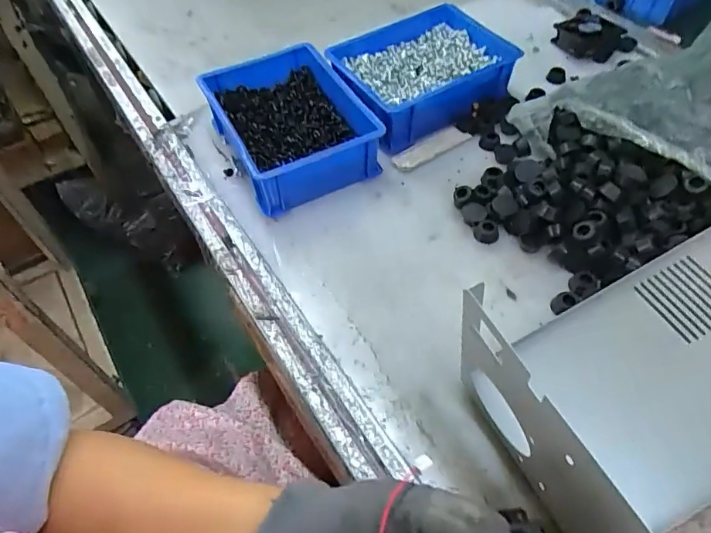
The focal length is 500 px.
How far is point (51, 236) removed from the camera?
3.780ft

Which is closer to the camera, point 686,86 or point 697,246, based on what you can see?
point 697,246

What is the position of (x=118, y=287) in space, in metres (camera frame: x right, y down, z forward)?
(-0.636, 0.057, 1.346)

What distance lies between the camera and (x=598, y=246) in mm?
467

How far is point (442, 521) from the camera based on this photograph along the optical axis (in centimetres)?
24.8

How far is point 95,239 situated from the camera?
4.329ft

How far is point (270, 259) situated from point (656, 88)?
43.8 centimetres

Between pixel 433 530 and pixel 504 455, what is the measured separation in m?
0.153

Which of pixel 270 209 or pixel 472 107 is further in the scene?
pixel 472 107

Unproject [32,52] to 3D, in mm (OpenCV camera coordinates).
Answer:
(-633, -421, 983)

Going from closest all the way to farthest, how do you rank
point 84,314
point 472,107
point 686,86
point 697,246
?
point 697,246 < point 686,86 < point 472,107 < point 84,314

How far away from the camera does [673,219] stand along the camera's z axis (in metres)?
0.465

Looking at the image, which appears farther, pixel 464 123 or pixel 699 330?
pixel 464 123

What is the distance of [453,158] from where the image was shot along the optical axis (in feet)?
1.892

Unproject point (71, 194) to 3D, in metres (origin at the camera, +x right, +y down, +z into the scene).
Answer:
(-0.722, -0.184, 1.274)

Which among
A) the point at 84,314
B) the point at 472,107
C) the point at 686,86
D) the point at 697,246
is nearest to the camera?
the point at 697,246

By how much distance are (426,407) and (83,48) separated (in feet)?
2.236

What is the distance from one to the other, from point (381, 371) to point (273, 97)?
363 millimetres

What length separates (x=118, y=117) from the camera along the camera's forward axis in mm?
656

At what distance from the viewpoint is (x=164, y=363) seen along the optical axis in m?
1.280

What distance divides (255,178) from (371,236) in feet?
0.427

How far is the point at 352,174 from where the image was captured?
566mm

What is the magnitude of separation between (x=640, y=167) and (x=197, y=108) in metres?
0.527
